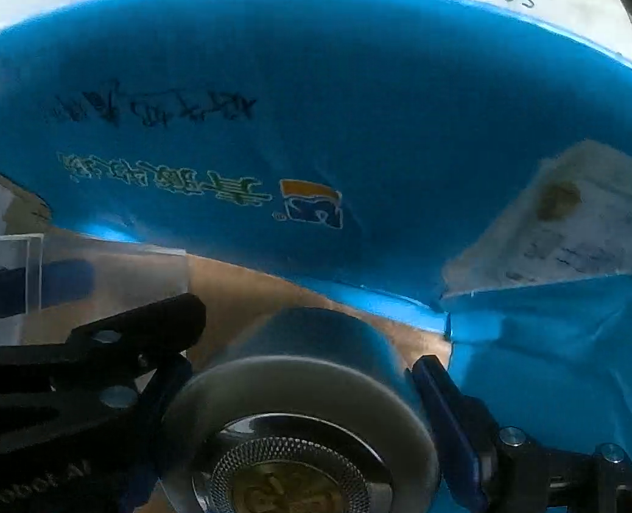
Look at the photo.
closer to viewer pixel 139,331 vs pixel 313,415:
pixel 313,415
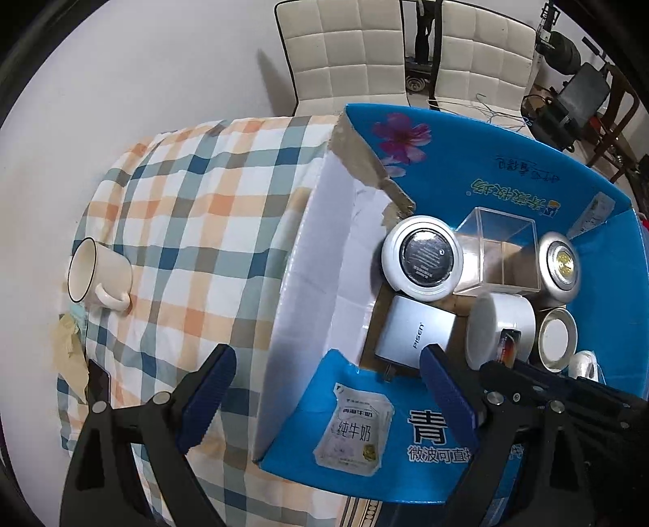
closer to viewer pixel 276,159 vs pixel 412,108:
pixel 412,108
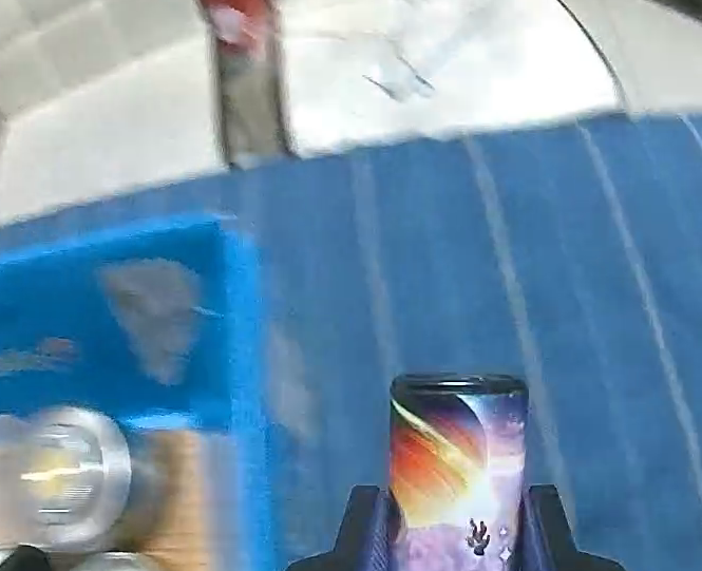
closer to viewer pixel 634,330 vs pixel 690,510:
pixel 690,510
